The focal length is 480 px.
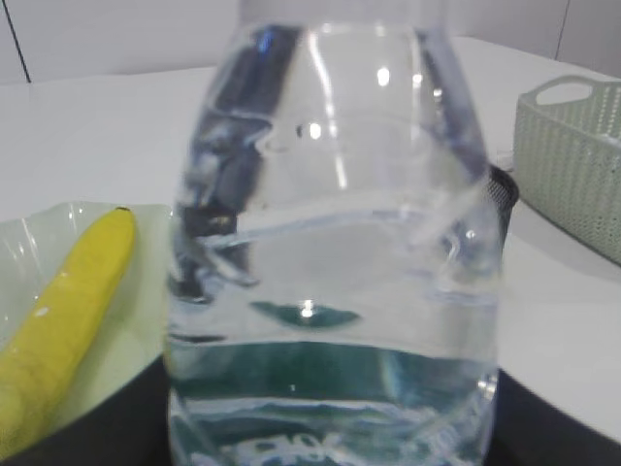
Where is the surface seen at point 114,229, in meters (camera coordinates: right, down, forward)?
(-0.132, 0.009, 0.325)

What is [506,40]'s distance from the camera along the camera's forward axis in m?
1.11

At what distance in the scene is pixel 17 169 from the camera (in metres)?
0.53

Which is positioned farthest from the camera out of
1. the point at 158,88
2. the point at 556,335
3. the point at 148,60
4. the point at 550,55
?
the point at 550,55

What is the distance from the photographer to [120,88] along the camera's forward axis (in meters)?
0.78

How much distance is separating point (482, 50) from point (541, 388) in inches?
32.70

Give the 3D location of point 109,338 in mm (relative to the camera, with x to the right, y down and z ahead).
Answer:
(-128, 77, 305)

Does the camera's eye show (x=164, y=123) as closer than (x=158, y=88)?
Yes

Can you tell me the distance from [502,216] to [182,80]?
0.69 metres

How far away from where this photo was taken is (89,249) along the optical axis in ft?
1.01

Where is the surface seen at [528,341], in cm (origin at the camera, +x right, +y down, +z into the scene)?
(13.6, 7.8, 30.1)

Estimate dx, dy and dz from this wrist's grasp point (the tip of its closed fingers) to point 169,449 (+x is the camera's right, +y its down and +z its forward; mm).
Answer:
(-24, 4, -46)

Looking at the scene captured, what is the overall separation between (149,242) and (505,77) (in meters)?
0.69

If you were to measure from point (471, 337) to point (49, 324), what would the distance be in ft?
0.79

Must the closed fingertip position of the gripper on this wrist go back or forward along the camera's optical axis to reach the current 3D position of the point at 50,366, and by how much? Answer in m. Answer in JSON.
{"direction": "forward", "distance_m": 0.127}

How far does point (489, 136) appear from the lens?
1.922 ft

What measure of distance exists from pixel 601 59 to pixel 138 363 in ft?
4.53

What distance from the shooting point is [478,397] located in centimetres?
8.0

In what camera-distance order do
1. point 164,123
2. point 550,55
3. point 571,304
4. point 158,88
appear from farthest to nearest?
point 550,55, point 158,88, point 164,123, point 571,304

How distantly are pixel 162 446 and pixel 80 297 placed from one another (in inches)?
9.58

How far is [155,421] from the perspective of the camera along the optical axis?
0.07 meters

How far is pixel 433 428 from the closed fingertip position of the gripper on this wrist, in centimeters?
3.4

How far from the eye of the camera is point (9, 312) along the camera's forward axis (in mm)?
316

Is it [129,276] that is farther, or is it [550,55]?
[550,55]

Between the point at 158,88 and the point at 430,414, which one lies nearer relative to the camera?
the point at 430,414

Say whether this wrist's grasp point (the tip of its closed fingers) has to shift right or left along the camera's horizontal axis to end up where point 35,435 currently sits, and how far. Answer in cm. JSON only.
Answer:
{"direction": "left", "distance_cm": 12.5}

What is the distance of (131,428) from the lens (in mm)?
70
